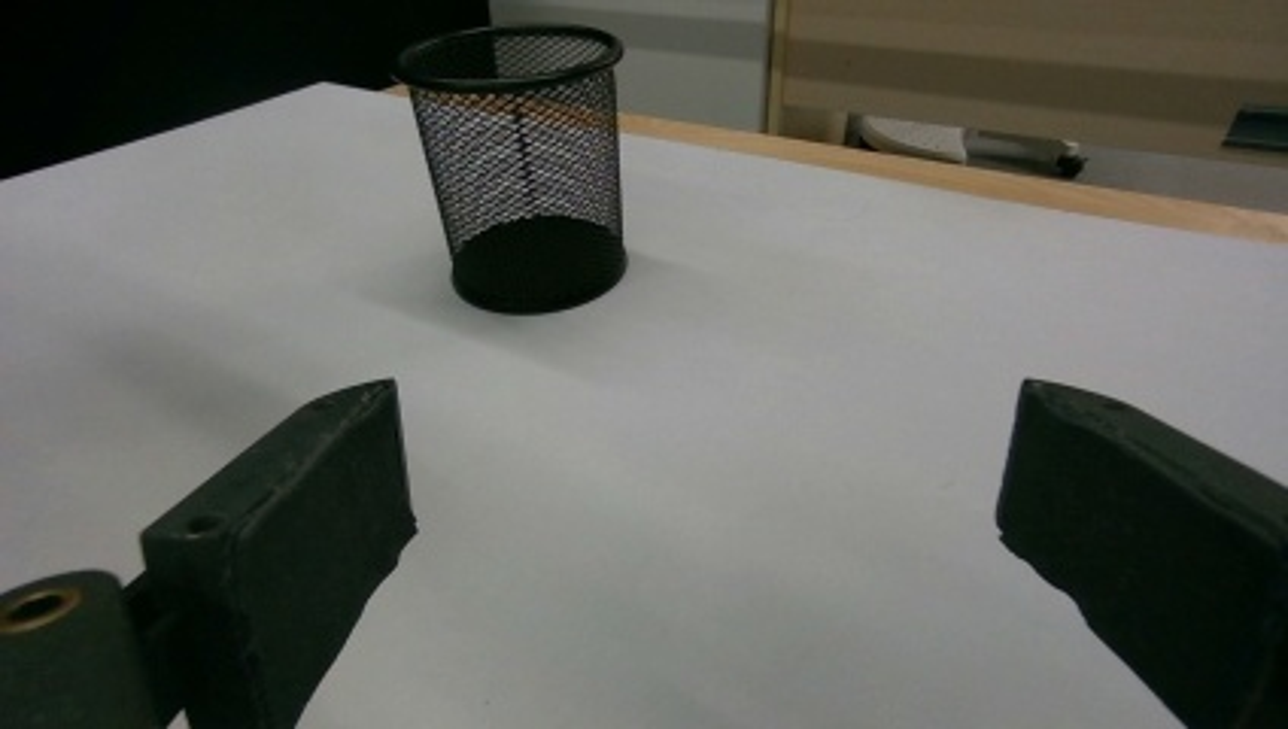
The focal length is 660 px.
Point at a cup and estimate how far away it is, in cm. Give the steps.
Location: (524, 168)
Opposite edges: (431, 171), (619, 168)
Apparent size = sqrt((619 - 431)**2 + (171 - 168)**2) = 188 px
Actual size ~ 7.5 cm
Distance from the camera = focal length * actual size / apparent size = 660 * 7.5 / 188 = 26.3 cm
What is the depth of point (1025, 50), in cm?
117.0
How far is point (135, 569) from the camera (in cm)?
18.7
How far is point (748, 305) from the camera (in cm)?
28.4
